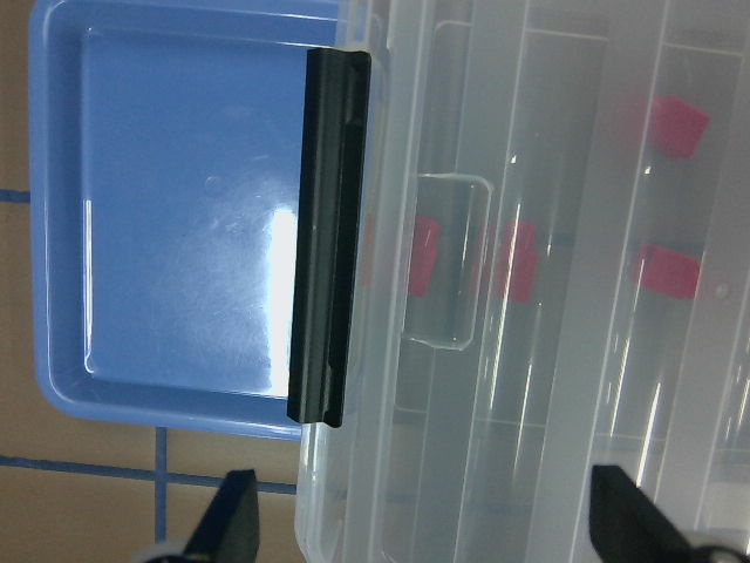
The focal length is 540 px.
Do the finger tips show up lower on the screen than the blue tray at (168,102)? yes
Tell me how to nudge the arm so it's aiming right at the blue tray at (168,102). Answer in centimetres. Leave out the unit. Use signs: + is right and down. [-17.5, -16.6]
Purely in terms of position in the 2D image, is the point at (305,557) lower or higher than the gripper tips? lower
